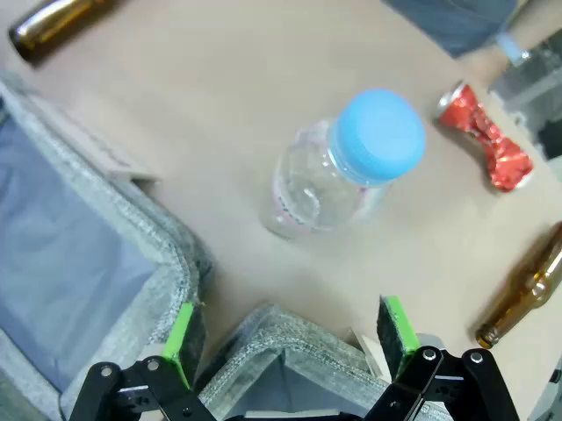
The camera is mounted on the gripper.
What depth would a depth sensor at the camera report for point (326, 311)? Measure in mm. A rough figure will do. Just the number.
257
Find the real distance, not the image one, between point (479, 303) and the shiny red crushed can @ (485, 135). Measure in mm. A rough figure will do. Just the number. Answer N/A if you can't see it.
171
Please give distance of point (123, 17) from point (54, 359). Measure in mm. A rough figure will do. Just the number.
350
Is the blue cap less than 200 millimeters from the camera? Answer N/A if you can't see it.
yes
